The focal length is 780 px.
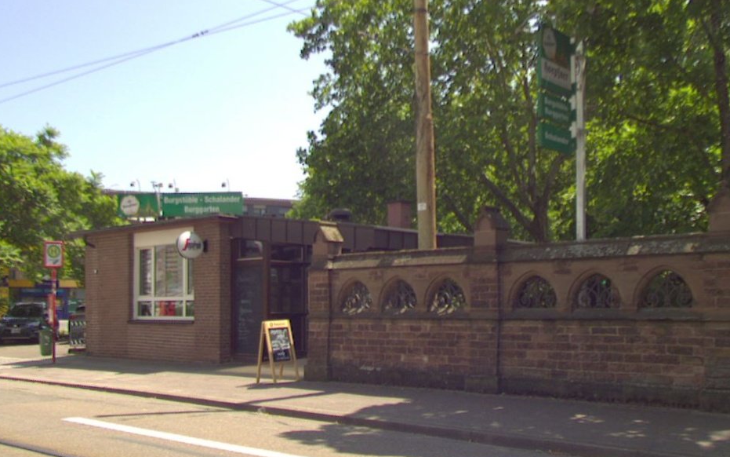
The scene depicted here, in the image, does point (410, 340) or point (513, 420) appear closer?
point (513, 420)

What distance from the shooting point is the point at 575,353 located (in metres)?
11.2

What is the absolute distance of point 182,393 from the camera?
14948 mm

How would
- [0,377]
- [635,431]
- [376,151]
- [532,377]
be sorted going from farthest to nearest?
[376,151], [0,377], [532,377], [635,431]

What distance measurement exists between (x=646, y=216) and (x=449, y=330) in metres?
3.93

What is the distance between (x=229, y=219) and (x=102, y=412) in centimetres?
812

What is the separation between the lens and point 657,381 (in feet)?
34.3

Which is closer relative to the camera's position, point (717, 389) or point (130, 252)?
point (717, 389)

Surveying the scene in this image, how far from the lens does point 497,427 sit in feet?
33.1

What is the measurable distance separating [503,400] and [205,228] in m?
8.80

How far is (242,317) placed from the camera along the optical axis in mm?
17899

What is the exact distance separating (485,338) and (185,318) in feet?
31.1

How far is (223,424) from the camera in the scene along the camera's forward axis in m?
11.4

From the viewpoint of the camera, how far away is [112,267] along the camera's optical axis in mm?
20762

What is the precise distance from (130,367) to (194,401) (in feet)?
24.0

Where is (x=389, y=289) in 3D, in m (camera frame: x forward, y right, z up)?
(13.47, 0.41, -1.03)

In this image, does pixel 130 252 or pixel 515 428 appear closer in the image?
pixel 515 428

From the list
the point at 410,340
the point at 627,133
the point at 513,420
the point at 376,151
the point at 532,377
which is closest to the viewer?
the point at 513,420

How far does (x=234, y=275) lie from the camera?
18194 mm

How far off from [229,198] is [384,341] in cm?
822

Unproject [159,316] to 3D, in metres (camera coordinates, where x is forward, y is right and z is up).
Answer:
(20.02, -5.33, -2.24)

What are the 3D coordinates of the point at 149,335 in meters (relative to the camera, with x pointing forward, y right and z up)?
(19.54, -5.47, -2.65)

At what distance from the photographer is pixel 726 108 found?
12532 mm
